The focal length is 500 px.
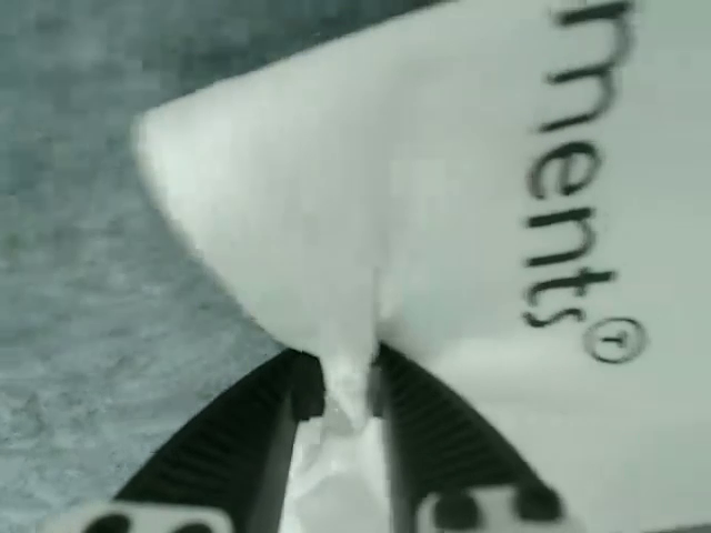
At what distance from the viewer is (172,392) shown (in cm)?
12.4

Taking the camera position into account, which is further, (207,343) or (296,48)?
(207,343)

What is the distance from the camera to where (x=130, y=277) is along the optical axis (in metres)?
0.106

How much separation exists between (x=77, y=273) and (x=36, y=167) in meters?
0.023

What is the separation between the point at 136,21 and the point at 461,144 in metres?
0.058

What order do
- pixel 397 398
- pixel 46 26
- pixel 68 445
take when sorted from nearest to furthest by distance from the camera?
pixel 46 26 → pixel 397 398 → pixel 68 445

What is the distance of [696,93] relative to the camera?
0.300ft

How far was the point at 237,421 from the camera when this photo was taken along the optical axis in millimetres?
99

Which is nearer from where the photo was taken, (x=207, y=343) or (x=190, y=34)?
(x=190, y=34)

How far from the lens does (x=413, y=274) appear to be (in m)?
0.104

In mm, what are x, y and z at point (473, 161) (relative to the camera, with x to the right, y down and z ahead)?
(22, -19, 92)

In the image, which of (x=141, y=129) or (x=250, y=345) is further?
(x=250, y=345)

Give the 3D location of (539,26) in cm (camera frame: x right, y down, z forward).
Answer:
(3.1, -4.0, 8.3)

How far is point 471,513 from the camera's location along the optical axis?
73 millimetres

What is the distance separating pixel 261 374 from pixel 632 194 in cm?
8.7

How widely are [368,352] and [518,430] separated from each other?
0.045 m

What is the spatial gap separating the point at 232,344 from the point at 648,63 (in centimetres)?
10.1

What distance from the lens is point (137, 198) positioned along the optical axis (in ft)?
0.315

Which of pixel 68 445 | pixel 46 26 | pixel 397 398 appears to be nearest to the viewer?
pixel 46 26

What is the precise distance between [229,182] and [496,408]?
0.269 feet

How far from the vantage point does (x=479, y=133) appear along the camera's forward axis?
89 mm

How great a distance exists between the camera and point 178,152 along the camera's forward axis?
9.3 centimetres

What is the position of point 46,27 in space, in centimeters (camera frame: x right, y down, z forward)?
(-5.0, -3.9, 8.1)
